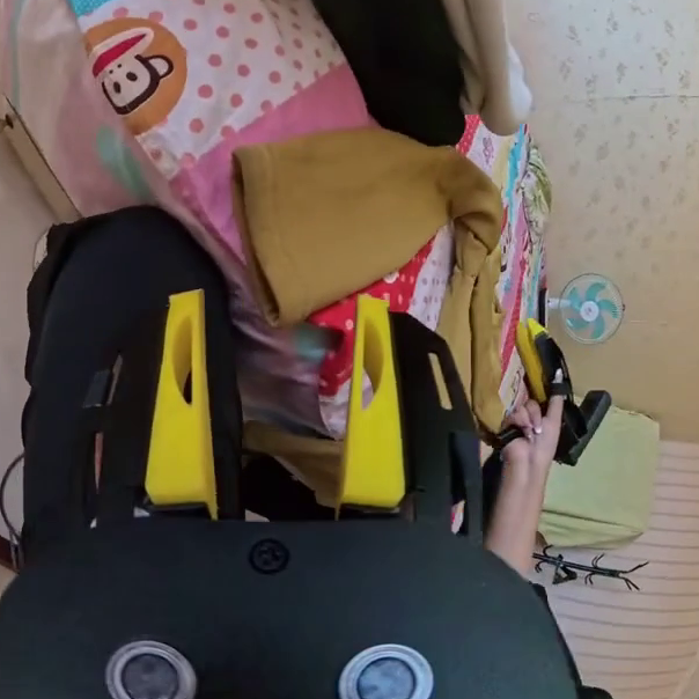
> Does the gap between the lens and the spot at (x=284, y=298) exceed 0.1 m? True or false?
true
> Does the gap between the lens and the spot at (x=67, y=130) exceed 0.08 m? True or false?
true
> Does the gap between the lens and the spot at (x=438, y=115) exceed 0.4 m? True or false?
false
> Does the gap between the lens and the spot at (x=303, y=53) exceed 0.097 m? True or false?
true
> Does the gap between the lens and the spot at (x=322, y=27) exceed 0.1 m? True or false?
true
